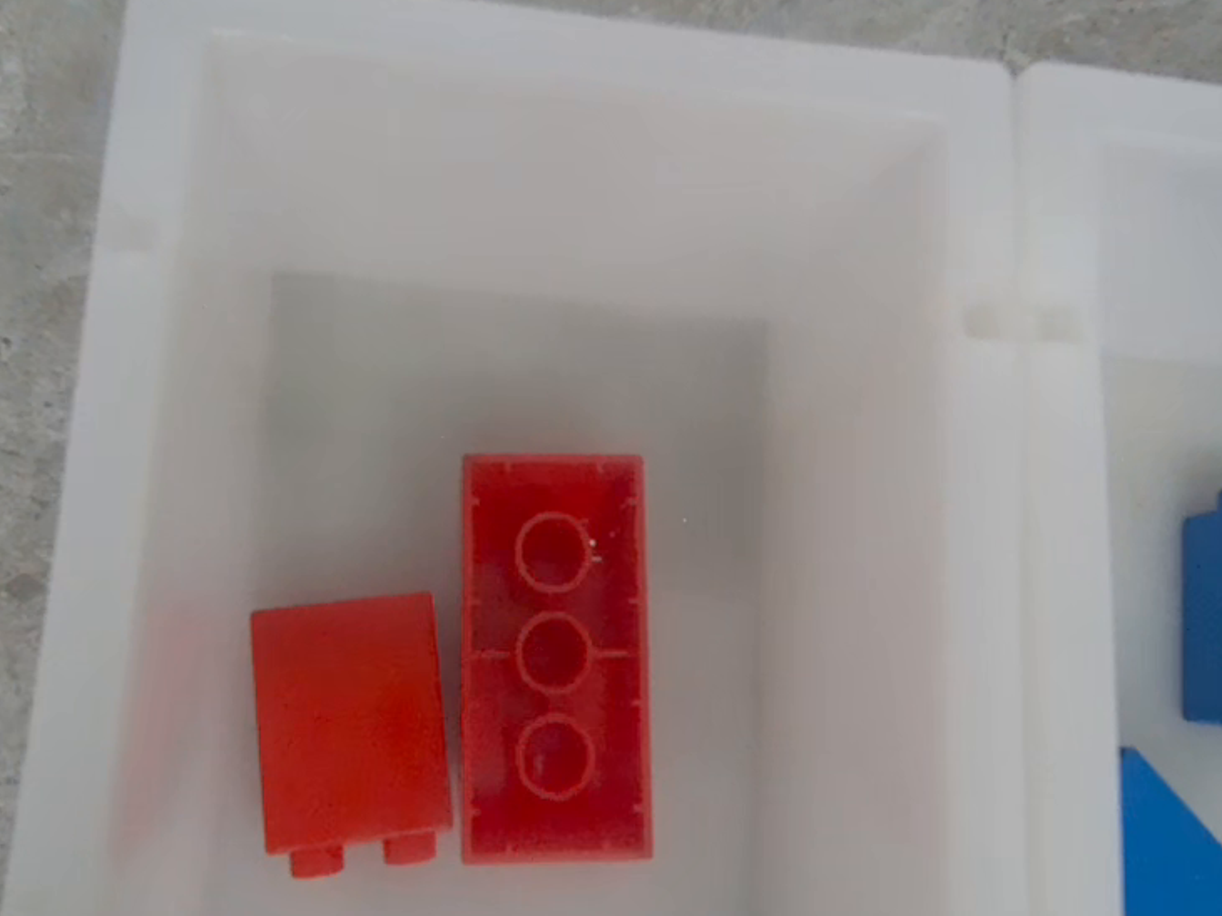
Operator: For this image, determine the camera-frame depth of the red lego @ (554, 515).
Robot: around 0.195 m
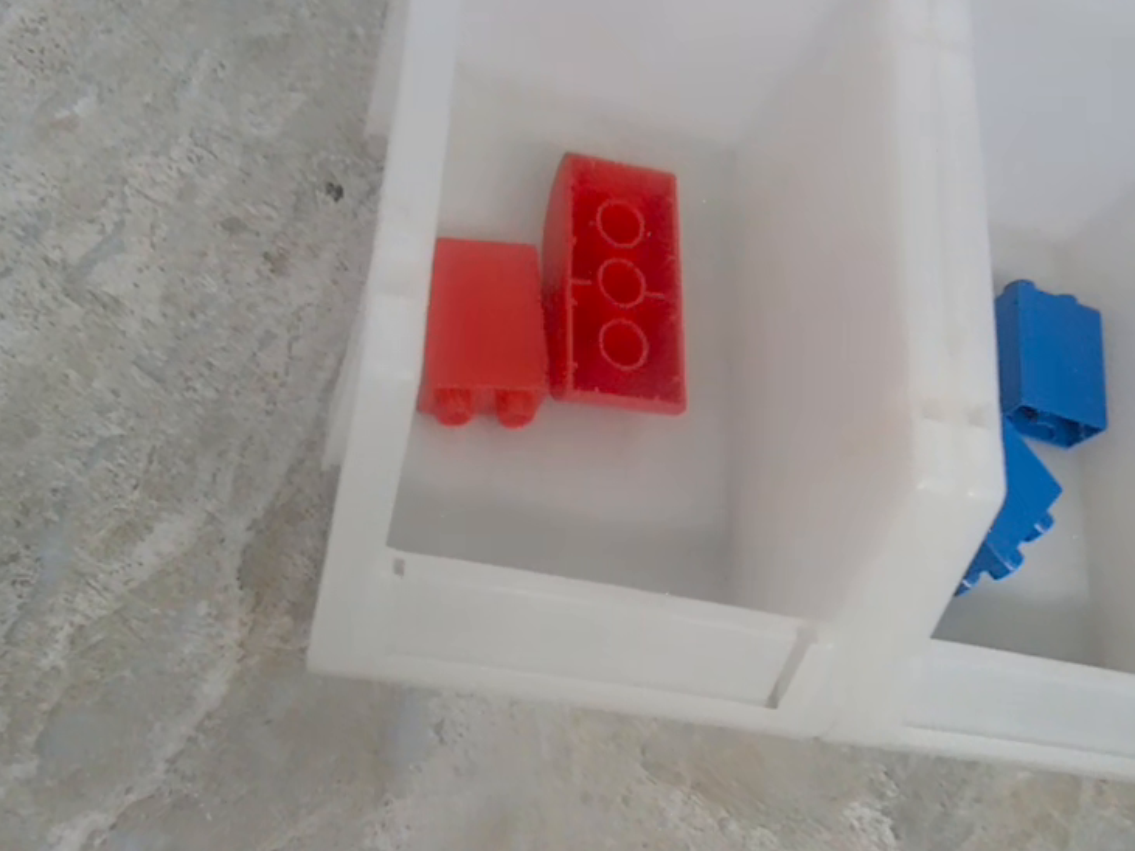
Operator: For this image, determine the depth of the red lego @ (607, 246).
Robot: around 0.270 m
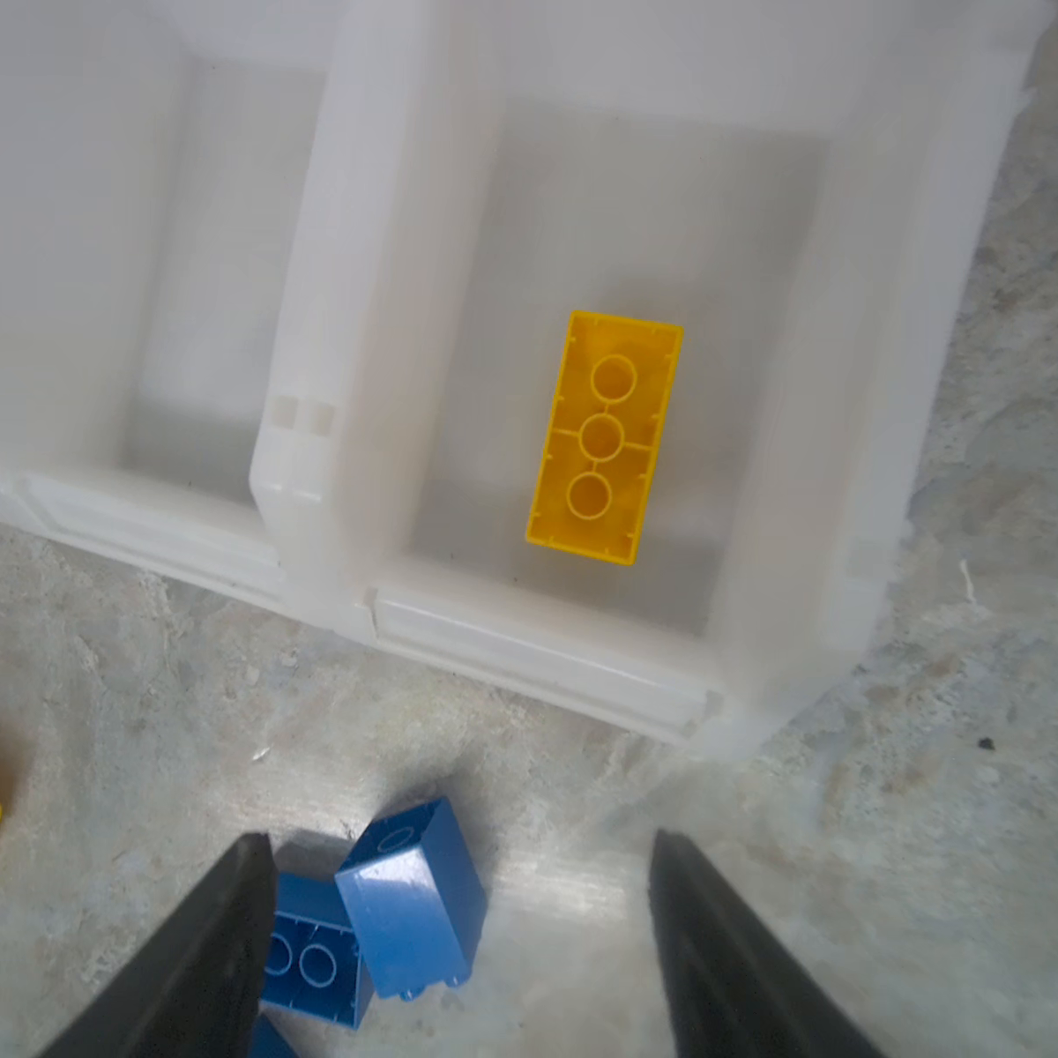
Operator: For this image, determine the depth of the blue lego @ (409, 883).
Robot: around 0.181 m
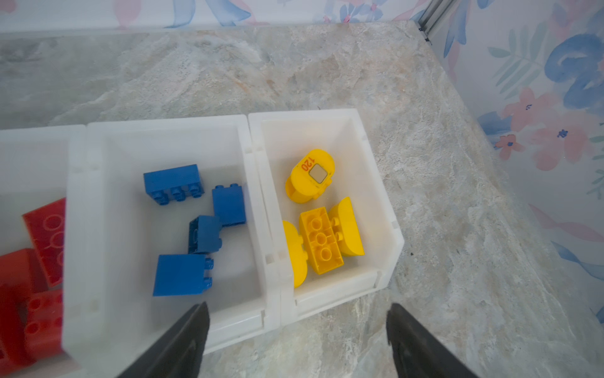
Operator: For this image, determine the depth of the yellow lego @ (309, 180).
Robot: around 0.246 m
